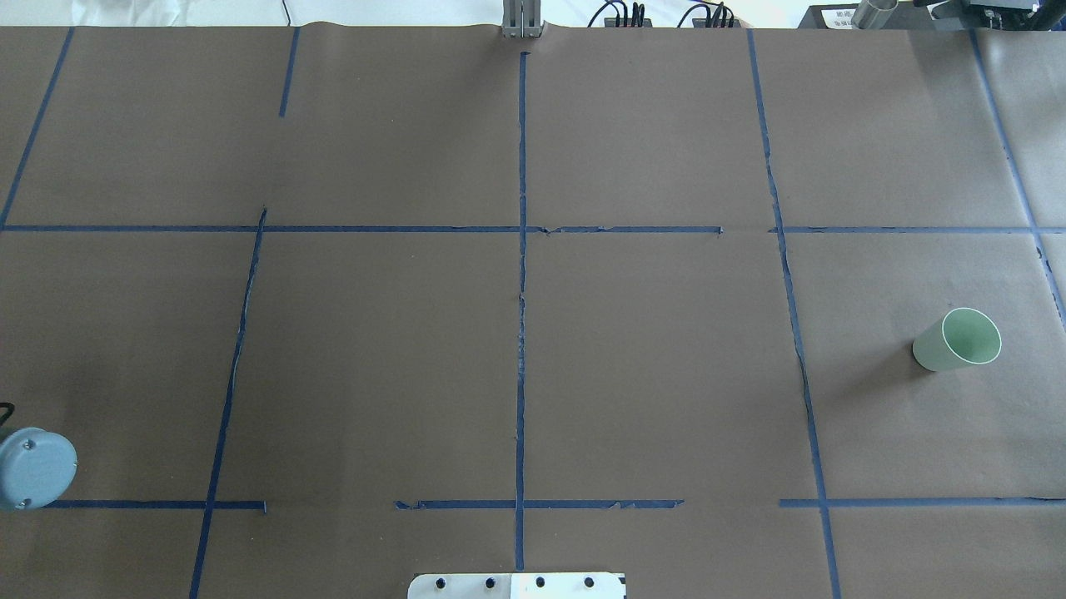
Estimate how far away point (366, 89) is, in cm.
98.6
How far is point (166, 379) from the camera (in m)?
0.81
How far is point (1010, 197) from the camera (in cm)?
92.7
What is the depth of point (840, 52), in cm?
102.4
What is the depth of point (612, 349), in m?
0.83
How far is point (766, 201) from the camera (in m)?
0.92
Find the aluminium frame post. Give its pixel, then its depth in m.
(520, 18), 0.991 m
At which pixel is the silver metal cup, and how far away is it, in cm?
(869, 14), 107.7 cm
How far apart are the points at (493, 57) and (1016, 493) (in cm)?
101.3
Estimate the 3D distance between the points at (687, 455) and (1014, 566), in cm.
42.3
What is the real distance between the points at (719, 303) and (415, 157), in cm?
52.7
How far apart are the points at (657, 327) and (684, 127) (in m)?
0.36
